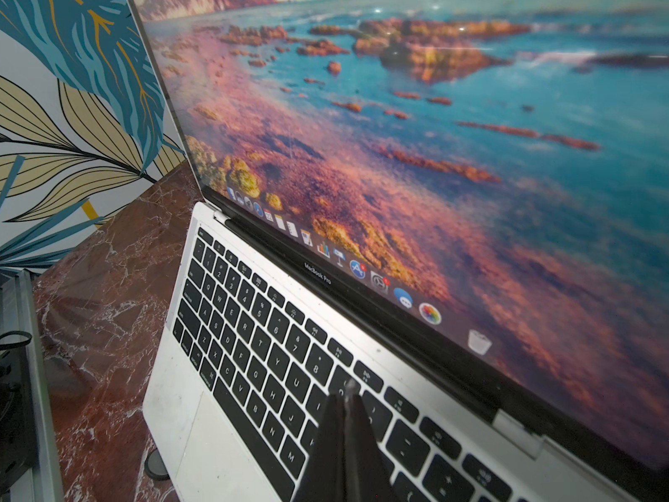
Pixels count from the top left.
please estimate depth for the surface at (303, 70)
(in cm) Answer in JSON.
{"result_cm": 10.0}
The surface at (75, 118) vs the surface at (400, 199): is the first one farther from the camera? Answer in JSON.
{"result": true}
distance from camera to the surface at (509, 386) in cm? Answer in JSON.
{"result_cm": 10.1}
So how far away from us is the surface at (266, 327) in this picture in cm? Answer in JSON.
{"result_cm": 19.2}
Give me the range from the camera to the surface at (65, 21). (in cm) Answer in JSON.
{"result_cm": 47.5}
Need depth of the surface at (466, 320) from the camera. (in cm) Answer in JSON.
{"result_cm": 10.1}
